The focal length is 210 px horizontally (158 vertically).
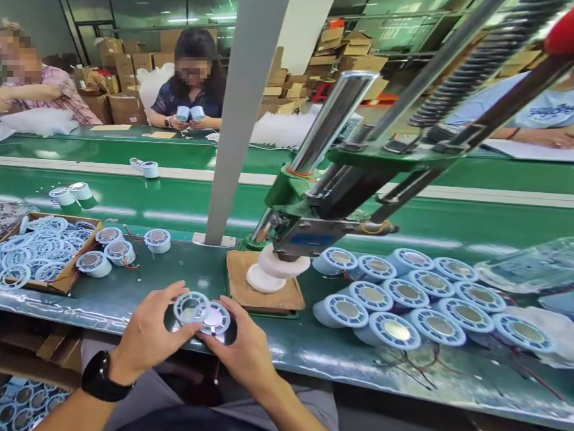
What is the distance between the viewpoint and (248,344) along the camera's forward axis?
0.289 metres

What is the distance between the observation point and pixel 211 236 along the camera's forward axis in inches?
16.96

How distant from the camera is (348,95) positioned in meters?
0.237

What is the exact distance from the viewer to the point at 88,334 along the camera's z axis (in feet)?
1.349

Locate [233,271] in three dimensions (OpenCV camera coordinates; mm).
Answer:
(-92, 141, 402)

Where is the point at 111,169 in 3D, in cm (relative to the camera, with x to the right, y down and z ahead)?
(-59.2, -22.9, 58.4)

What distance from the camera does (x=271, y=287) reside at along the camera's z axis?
39.3 cm

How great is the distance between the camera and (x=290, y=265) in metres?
0.326

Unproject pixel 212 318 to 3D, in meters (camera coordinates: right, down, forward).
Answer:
(-0.103, 0.208, 0.309)

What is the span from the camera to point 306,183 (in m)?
0.305

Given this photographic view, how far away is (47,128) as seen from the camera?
0.658m

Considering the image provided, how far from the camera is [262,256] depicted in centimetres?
32.5
